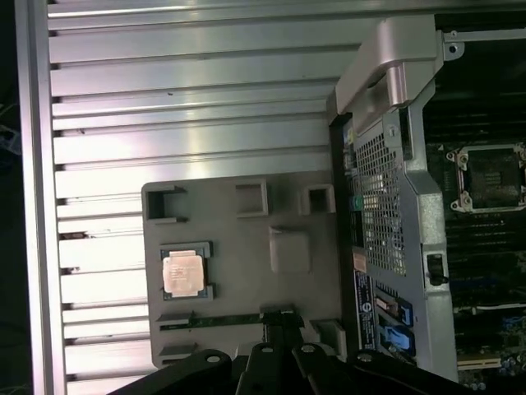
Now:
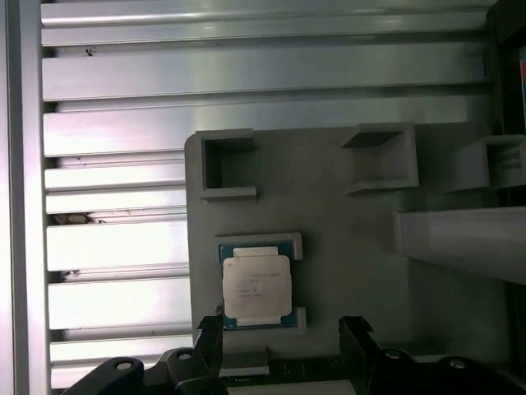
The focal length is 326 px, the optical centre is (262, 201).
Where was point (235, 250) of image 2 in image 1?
[170, 253]
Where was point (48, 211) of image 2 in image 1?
[59, 231]
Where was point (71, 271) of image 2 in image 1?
[74, 268]
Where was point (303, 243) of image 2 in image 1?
[210, 248]
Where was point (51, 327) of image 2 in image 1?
[63, 301]
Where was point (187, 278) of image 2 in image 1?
[144, 270]
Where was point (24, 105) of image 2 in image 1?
[43, 167]
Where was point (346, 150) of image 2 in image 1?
[238, 190]
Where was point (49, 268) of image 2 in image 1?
[61, 266]
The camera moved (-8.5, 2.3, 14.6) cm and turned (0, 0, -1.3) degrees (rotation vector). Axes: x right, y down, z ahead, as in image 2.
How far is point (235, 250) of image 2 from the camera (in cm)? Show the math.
Same point in image 1: (170, 253)
Lens distortion: small
Corrected for the turn = (170, 253) rotated by (0, 0, 1.3) degrees = (169, 251)
Shift in x = 169 - 235 = -66 px
Pixels from centre = 169 - 262 = -93 px
Depth = (focal length * move right - pixels from centre * move ahead) / shift = (326 * (-8.5) - (-93) * 14.6) / (-66) = (-2771 - (-1357.8)) / (-66) = -1413.2 / (-66) = 21.4 cm
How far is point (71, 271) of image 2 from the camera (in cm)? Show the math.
Same point in image 1: (74, 268)
Lens distortion: small
Corrected for the turn = (74, 268) rotated by (0, 0, 1.3) degrees = (73, 264)
Shift in y = 264 - 271 = -7 px, too small to triangulate
Depth by eye: about 22.5 cm
